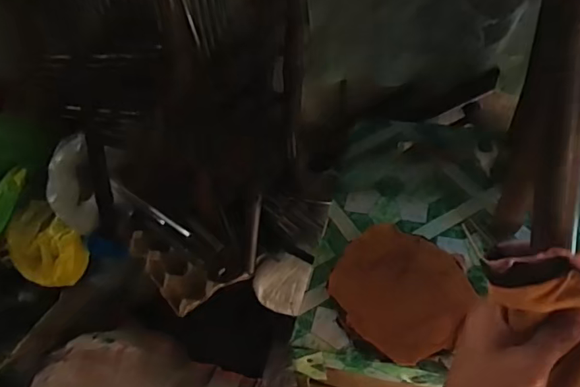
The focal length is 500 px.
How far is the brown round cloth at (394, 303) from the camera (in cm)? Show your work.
Endpoints: (339, 257), (460, 331)
True size: about 16.1 cm
Size in the image = sqrt((460 - 339)^2 + (331 - 257)^2) = 142 px
Distance = focal length * true size / size in the image = 500 * 16.1 / 142 = 56.7 cm
